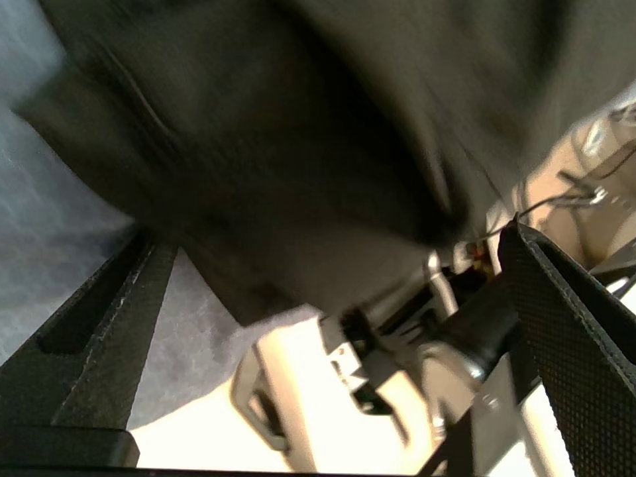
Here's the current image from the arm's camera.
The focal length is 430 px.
**What is the Euclidean distance between the spot at (x=377, y=344) and the spot at (x=209, y=417), in cm? A rough figure will do. Tell me briefly.**
Straight line: 28 cm.

**What is the Euclidean distance between the spot at (x=354, y=418) and the spot at (x=373, y=355), in cm? A rough figure will do. Tell me briefly.**
Straight line: 10 cm.

**What is the Euclidean distance between the spot at (x=595, y=151) and the spot at (x=322, y=377), in cm? A rough figure will do. Tell me briefly.**
Straight line: 107 cm.

**Check: the spot at (x=295, y=444) nearer than 36 cm to camera? Return a boolean.**
false

**Work out how far the spot at (x=595, y=151) is from the camera's viewpoint. In cm, please. A rough figure will do. Tell me briefly.**
Its depth is about 121 cm.

